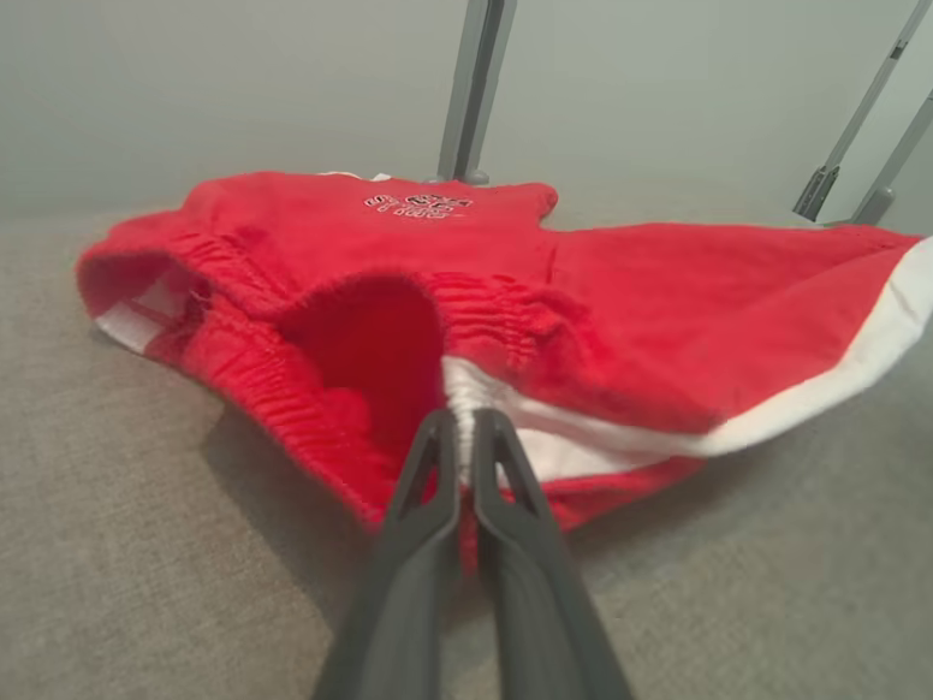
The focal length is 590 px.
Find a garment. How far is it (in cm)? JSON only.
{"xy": [309, 336], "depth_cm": 16.4}
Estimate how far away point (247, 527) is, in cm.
15.8
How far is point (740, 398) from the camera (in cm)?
16.6
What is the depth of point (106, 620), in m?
0.133
